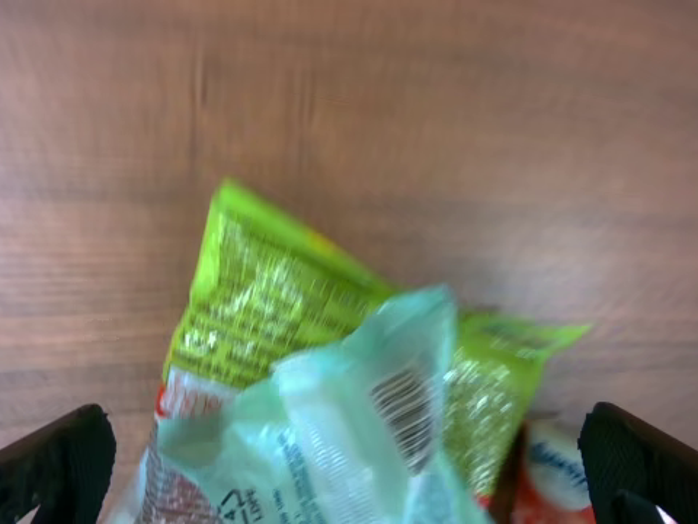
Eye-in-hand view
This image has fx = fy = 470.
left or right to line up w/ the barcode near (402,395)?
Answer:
Right.
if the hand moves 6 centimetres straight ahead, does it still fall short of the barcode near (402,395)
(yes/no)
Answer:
No.
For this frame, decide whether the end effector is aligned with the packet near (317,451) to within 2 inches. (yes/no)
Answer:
Yes.
